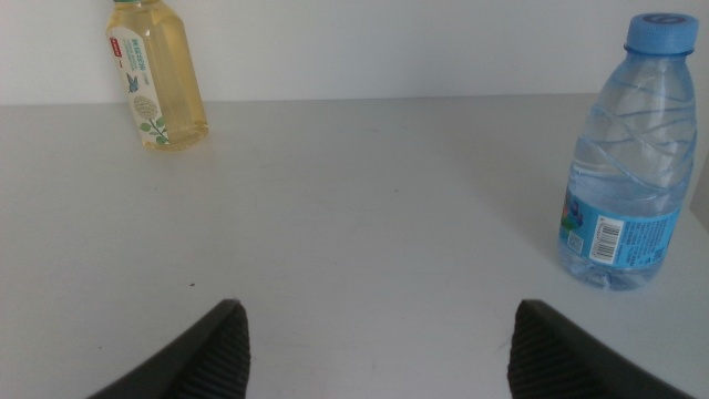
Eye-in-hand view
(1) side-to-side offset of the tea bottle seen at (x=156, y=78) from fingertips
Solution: Left 7.9 inches
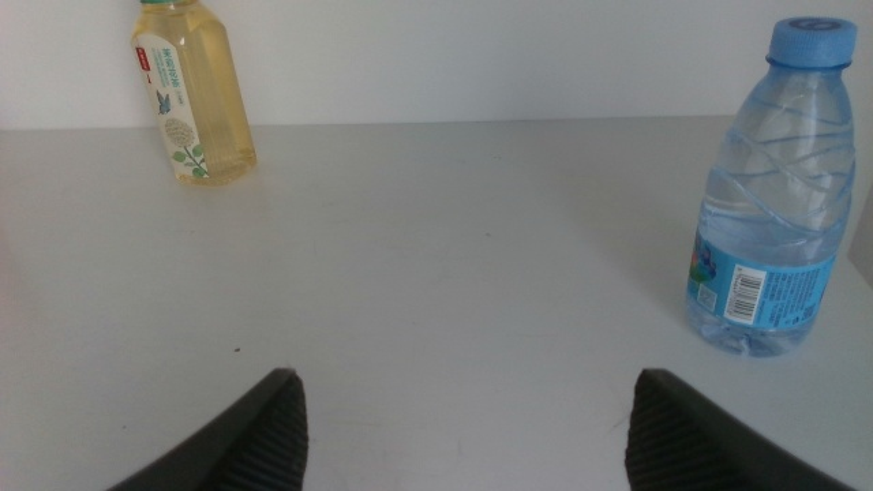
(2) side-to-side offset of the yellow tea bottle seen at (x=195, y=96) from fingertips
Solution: Left 7.9 inches
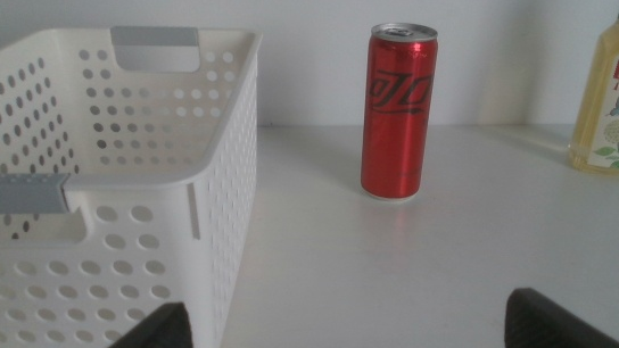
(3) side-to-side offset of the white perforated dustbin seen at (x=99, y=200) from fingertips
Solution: Left 4.1 inches
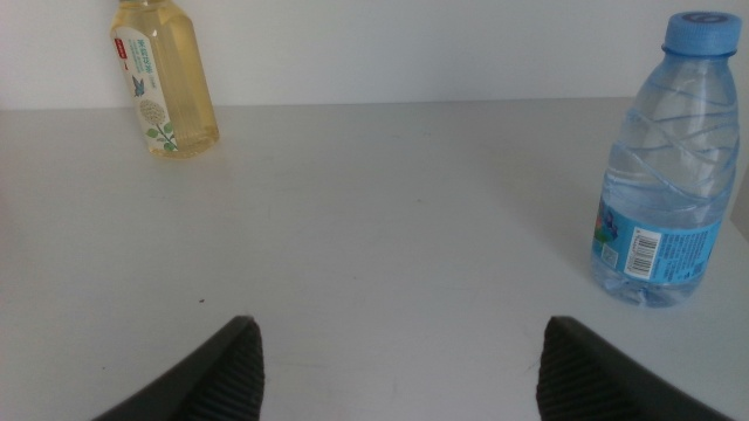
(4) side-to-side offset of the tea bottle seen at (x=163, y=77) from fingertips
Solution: Left 8.0 inches
